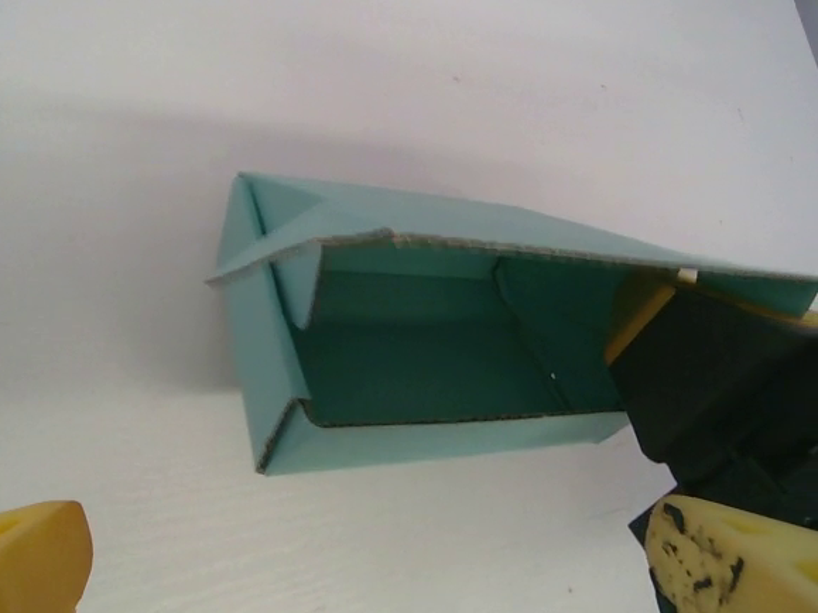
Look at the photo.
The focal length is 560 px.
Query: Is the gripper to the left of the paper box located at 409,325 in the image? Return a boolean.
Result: True
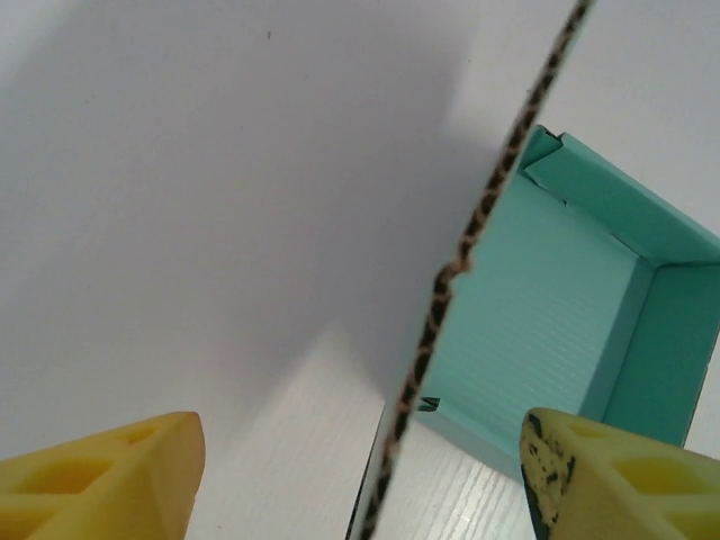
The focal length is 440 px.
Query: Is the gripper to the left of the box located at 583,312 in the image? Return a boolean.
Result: True
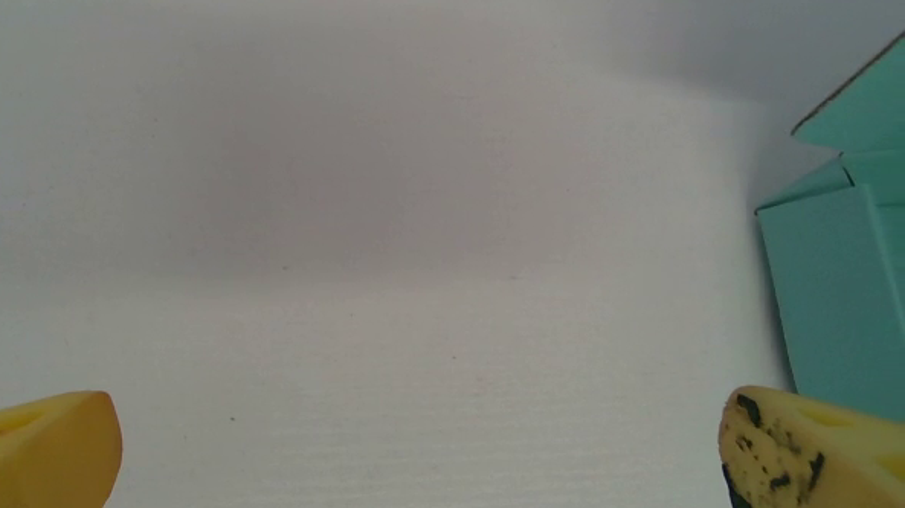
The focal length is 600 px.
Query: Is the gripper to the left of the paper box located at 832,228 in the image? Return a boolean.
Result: True
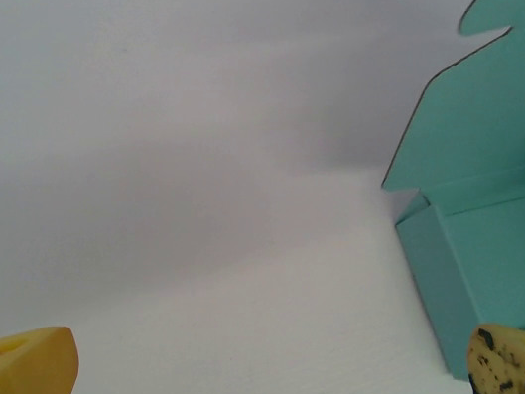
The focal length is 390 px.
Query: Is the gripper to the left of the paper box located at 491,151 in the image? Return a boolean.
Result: True
